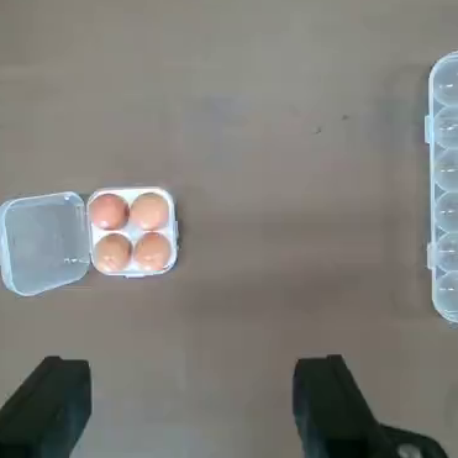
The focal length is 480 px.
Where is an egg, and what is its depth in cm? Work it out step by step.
Pixel: (108, 208)
Endpoints: (90, 211), (127, 211)
Size in pixels = 127 - 90 = 37 px
True size ≈ 4.0 cm
Depth = focal length × true size / size in pixels = 480 × 4.0 / 37 = 51.9 cm
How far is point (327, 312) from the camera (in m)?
0.594
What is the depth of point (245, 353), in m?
0.607
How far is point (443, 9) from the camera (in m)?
0.533
